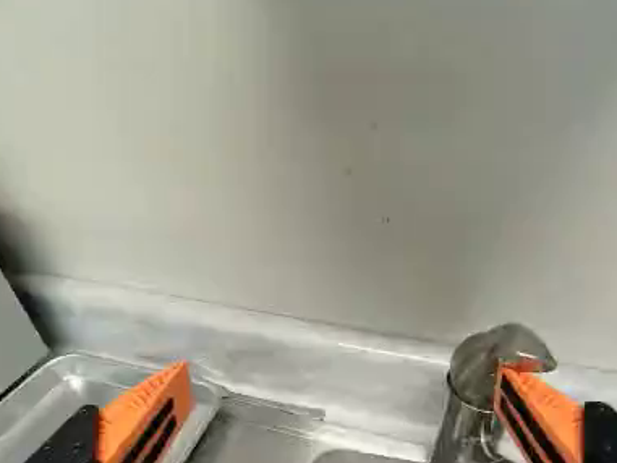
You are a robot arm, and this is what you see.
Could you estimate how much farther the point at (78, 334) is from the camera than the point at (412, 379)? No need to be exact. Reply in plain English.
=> Estimated 5in.
